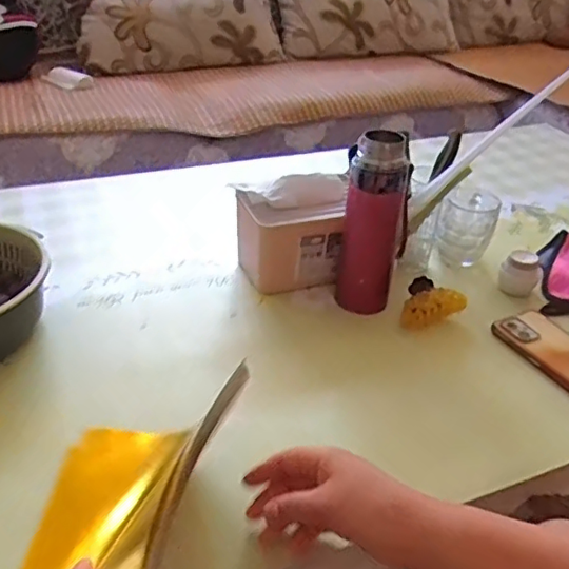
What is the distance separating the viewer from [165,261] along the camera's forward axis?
835 mm

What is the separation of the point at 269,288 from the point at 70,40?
150.1 centimetres

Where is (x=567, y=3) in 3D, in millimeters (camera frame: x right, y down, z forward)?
(1067, -1059, 2283)

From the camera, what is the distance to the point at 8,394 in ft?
2.042

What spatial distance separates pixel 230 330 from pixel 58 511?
0.892ft

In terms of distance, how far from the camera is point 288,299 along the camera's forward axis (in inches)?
30.28

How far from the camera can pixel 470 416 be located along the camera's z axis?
0.613 m

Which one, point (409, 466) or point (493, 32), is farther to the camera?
point (493, 32)

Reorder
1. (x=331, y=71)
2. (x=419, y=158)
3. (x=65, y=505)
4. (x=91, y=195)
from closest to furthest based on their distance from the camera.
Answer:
(x=65, y=505)
(x=91, y=195)
(x=419, y=158)
(x=331, y=71)

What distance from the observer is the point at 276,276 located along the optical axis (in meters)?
0.764

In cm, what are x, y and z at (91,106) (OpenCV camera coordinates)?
(-48.0, -44.1, 150.3)

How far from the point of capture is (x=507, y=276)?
79.0 centimetres

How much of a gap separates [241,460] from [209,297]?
24.9cm

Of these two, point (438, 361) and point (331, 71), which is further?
point (331, 71)

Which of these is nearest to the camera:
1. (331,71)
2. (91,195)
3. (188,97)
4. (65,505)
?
(65,505)

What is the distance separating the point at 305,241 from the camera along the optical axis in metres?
0.755

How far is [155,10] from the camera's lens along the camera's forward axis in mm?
1750

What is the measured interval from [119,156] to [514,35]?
161.0cm

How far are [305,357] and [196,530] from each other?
23.4 cm

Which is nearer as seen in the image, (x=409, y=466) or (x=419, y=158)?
(x=409, y=466)

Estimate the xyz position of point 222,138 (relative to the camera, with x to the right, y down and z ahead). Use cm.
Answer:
(-15.7, -37.2, 154.1)

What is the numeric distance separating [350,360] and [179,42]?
4.582 ft

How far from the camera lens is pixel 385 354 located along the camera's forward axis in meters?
0.672
